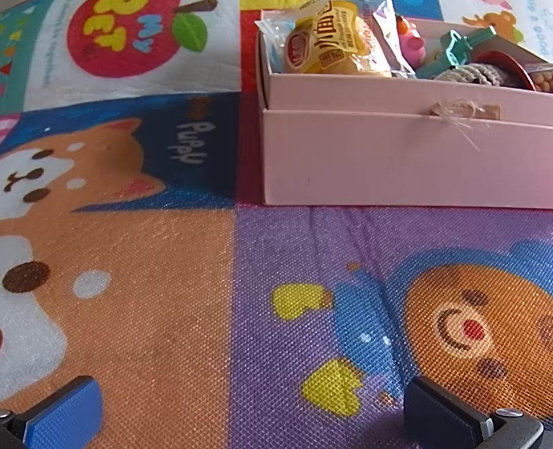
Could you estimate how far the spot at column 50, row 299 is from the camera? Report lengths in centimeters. I'd estimate 18.6 centimeters.
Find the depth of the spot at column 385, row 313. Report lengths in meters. Maybe 0.185 meters.
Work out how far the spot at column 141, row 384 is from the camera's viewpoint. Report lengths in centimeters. Around 15.3 centimeters.
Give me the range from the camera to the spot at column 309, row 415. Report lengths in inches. Roughly 5.7 inches from the viewpoint.
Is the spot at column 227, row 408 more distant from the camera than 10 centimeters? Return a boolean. true
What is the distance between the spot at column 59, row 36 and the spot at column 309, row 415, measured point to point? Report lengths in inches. Just about 16.7 inches.
